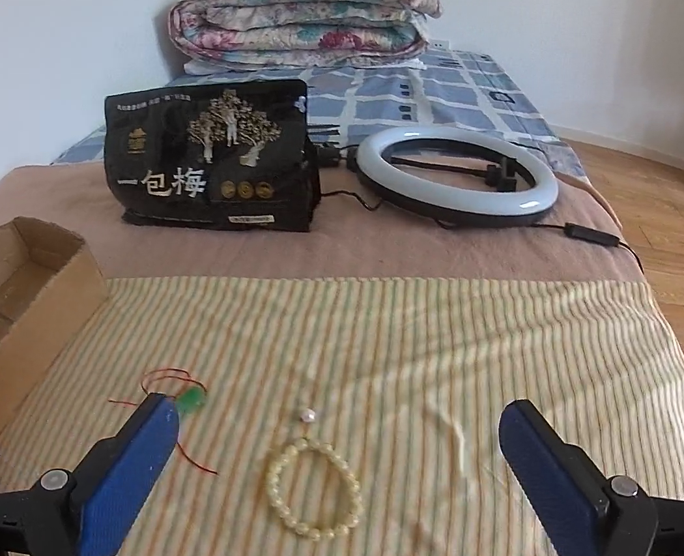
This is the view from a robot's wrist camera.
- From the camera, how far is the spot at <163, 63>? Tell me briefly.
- The range from the camera to the spot at <163, 63> is 99cm.
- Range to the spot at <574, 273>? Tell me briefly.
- The camera sees the spot at <574, 273> at a depth of 34cm.
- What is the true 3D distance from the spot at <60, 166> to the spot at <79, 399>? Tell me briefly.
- Measured in 3D, the distance from the spot at <60, 166> to the spot at <79, 399> is 51cm.
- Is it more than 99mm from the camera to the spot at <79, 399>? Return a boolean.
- true
